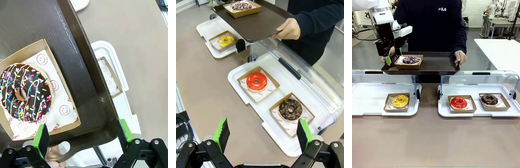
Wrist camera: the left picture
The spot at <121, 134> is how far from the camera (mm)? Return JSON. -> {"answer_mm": 116}
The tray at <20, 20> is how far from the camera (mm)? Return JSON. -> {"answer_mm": 164}
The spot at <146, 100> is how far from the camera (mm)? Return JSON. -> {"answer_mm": 432}
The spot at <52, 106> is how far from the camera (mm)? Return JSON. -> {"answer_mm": 164}
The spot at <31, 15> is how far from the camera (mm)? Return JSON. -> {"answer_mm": 159}
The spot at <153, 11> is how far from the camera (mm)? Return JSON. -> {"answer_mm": 356}
